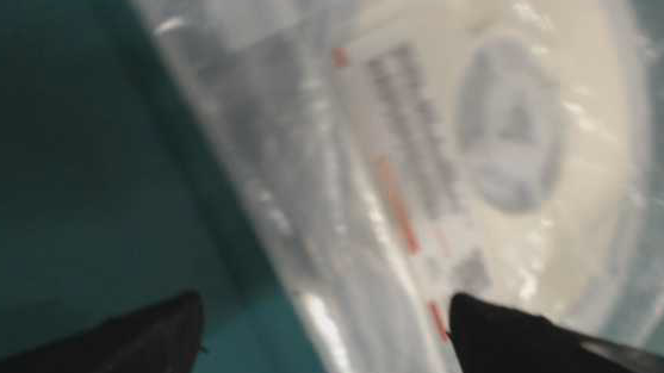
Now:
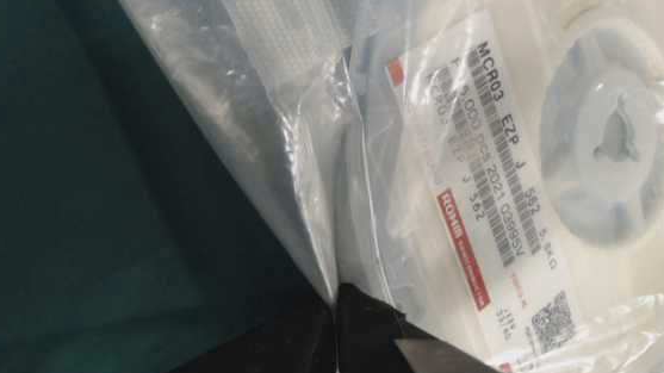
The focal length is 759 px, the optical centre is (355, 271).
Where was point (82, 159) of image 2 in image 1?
[98, 115]
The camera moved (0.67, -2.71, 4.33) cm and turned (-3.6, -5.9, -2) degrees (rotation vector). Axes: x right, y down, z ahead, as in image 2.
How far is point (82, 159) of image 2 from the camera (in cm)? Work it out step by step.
Match in image 1: (98, 115)
Lens distortion: small
With the camera's turn undone = (98, 115) rotated by (3.6, 5.9, 2) degrees = (186, 62)
Disparity in x = 186 - 82 = 104 px
Pixels from centre = 186 - 355 = -169 px
Depth = (focal length * move right - pixels from centre * move ahead) / disparity = (759 * 0.67 - (-169) * 4.33) / 104 = (508.53 - (-731.77)) / 104 = 1240.3 / 104 = 11.9 cm
